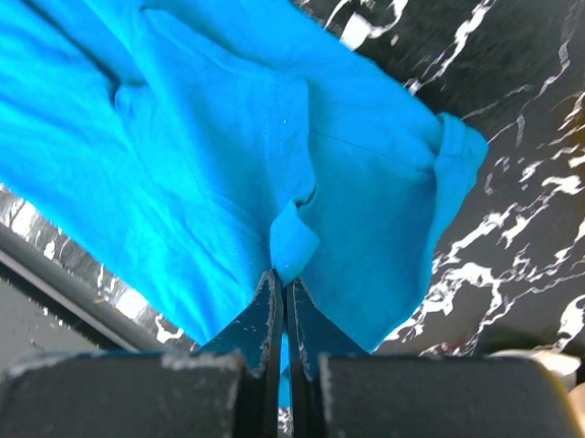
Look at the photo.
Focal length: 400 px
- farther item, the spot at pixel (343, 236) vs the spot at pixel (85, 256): the spot at pixel (85, 256)
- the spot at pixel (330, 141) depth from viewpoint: 23.1 cm
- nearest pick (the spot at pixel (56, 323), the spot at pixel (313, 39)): the spot at pixel (313, 39)
